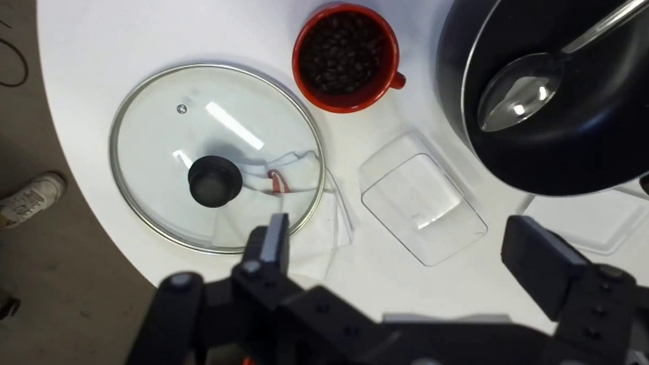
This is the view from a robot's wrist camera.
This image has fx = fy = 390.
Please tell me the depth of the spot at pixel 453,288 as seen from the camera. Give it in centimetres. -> Maybe 62.1 centimetres.
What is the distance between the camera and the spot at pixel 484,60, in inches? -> It's roughly 16.2 inches from the lens.
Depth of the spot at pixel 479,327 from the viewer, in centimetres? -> Roughly 9.6 centimetres from the viewpoint.
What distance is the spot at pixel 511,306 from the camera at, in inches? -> Roughly 25.8 inches from the viewpoint.
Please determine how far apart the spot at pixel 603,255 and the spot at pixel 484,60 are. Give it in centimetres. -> I get 37.4 centimetres.
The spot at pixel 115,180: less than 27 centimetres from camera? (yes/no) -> no
